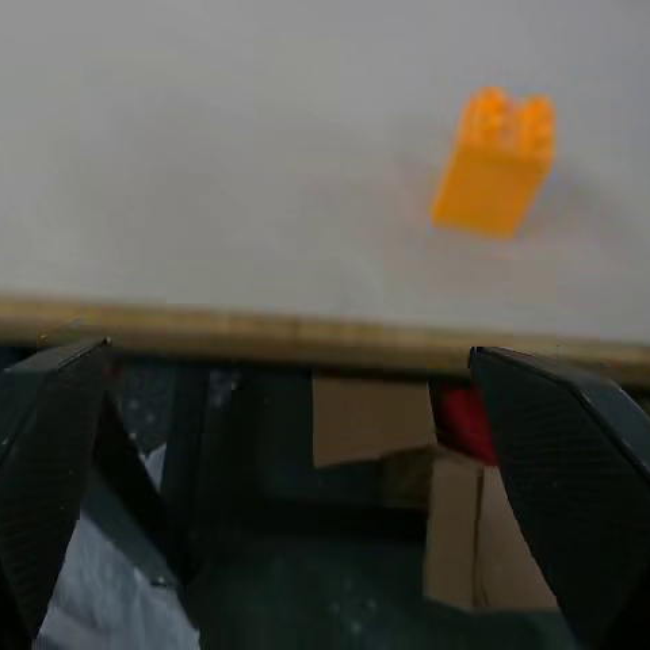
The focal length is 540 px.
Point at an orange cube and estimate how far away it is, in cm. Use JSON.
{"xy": [494, 164], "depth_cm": 18.3}
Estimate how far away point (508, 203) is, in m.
0.191
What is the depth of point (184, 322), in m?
0.189
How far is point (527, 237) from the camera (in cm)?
19.7
